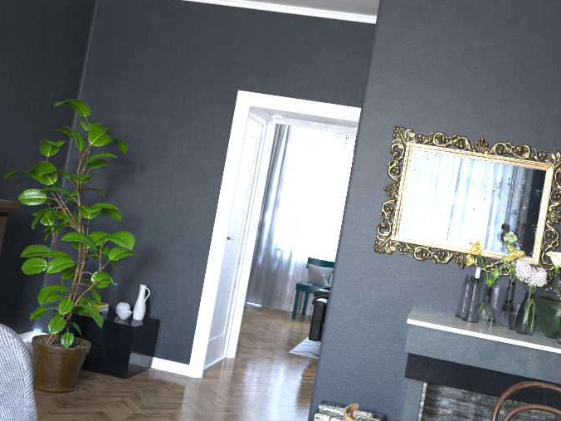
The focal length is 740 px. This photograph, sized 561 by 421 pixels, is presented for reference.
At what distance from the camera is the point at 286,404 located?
215 inches

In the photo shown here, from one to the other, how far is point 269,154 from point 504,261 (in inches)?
117

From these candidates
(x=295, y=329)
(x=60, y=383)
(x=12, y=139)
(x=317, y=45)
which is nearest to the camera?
(x=60, y=383)

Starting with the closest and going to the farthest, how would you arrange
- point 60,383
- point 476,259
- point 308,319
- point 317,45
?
point 476,259, point 60,383, point 317,45, point 308,319

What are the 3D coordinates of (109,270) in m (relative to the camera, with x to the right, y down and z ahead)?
(-1.39, 0.48, 6.04)

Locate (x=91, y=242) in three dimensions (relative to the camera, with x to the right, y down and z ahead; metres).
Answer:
(-1.22, 0.21, 4.83)

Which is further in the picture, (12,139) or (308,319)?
(308,319)

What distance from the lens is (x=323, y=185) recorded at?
10.3 metres

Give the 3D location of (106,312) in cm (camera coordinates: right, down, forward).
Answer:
(-134, 79, 578)

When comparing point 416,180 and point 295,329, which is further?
point 295,329

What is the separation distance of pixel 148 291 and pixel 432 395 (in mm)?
2590

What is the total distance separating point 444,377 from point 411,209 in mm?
1060

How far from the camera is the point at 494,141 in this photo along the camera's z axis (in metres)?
4.32

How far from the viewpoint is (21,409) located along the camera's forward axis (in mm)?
2680

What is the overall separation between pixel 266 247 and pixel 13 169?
18.6 ft

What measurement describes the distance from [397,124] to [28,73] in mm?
2761

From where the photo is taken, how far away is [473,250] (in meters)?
4.20

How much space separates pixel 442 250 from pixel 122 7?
3.44m

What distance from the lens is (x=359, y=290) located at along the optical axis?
4.47 metres

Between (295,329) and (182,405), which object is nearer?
(182,405)

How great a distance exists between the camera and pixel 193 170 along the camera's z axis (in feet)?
19.4

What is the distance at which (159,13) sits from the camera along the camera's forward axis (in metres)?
6.02

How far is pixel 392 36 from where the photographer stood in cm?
447
